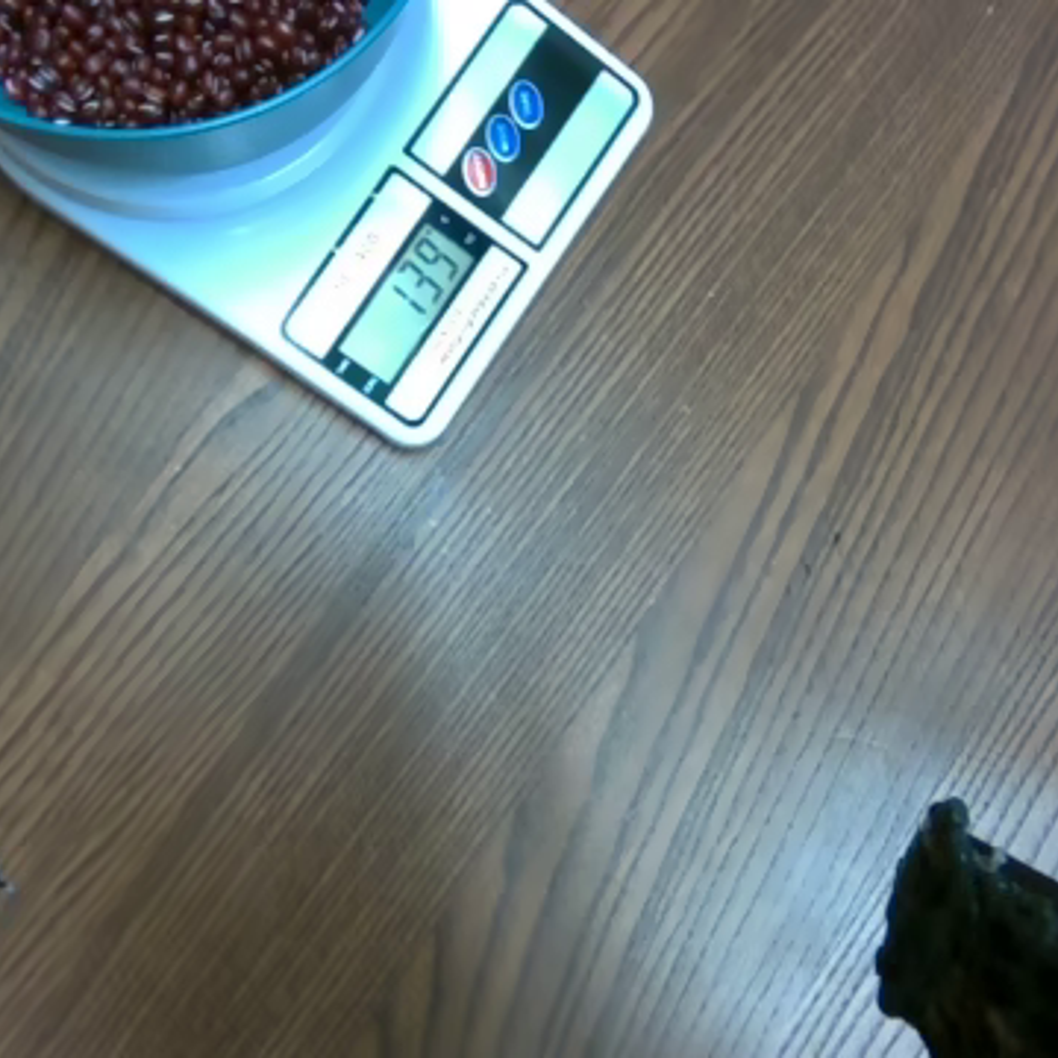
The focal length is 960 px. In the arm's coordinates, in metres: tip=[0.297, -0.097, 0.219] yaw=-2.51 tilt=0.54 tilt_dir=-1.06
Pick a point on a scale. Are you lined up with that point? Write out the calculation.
Scale: at (368, 248)
Spot straight below the gripper: (402, 684)
Gap right in the image ≈ -0.013 m
Gap up in the image ≈ 0.142 m
Image right, in the arm's axes = (cos(yaw), sin(yaw)) = (cos(-2.51), sin(-2.51)) = (-0.807, -0.590)
Image up, in the arm's axes = (-sin(yaw), cos(yaw)) = (0.590, -0.807)
Move = gap right × image right + gap up × image up = -0.013 × (-0.807, -0.590) + 0.142 × (0.590, -0.807) = (0.094, -0.107) m
Target = tip + move = (0.297, -0.097) + (0.094, -0.107) = (0.391, -0.204) m
Length of the move = √(0.094² + (-0.107)²) = 0.142 m
Lined up (within 0.02 m)? 0.142 ≥ 0.02, so no
